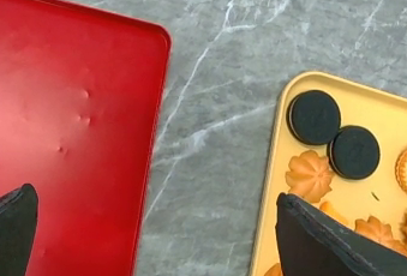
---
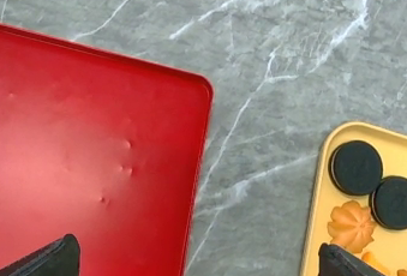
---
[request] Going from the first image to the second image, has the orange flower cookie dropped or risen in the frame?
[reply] dropped
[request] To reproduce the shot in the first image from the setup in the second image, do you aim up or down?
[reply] down
